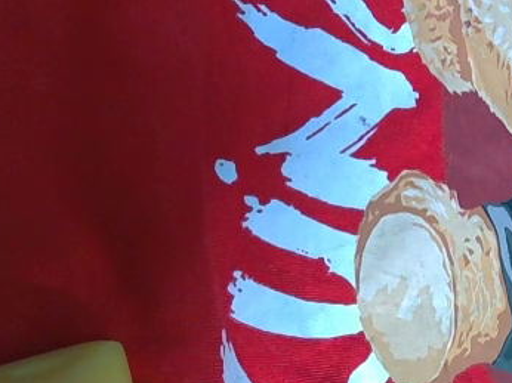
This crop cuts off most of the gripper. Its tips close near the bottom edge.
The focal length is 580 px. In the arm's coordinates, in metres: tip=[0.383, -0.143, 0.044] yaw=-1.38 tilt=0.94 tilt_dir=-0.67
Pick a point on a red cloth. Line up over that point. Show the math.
Red cloth: at (67, 68)
Spot straight below the gripper: (240, 343)
Error right in the image ≈ -0.035 m
Error up in the image ≈ 0.050 m
Image right, in the arm's axes = (cos(yaw), sin(yaw)) = (cos(-1.38), sin(-1.38)) = (0.190, -0.982)
Image up, in the arm's axes = (-sin(yaw), cos(yaw)) = (0.982, 0.190)
Move = error right × image right + error up × image up = -0.035 × (0.190, -0.982) + 0.050 × (0.982, 0.190) = (0.042, 0.044) m
Target = tip + move = (0.383, -0.143) + (0.042, 0.044) = (0.425, -0.099) m
Distance to move = √(0.042² + 0.044²) = 0.061 m
Lined up before the move (within 0.02 m)? 0.061 ≥ 0.02, so no
